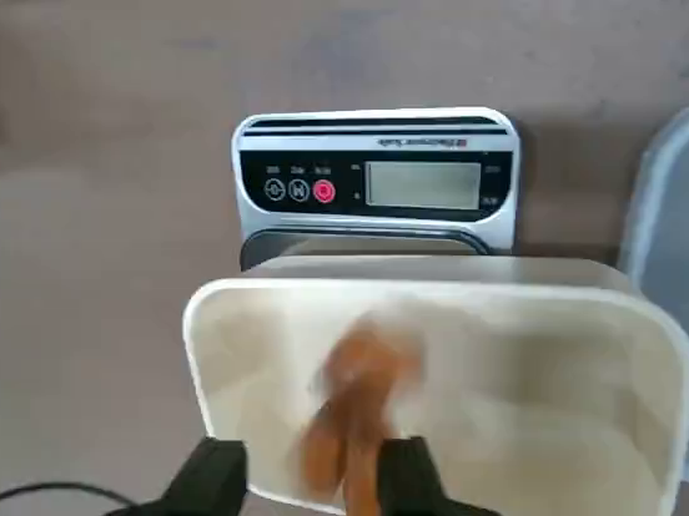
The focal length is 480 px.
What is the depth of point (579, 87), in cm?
20.8
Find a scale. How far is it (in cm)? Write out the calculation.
Position in the image: (403, 181)
Endpoints: (235, 192), (518, 176)
Size in pixels = √((518 - 235)² + (192 - 176)²) = 283 px
Real size ≈ 14.9 cm
Depth = focal length · real size / size in pixels = 480 · 14.9 / 283 = 25.3 cm
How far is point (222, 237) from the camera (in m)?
0.304
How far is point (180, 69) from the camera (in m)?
0.269
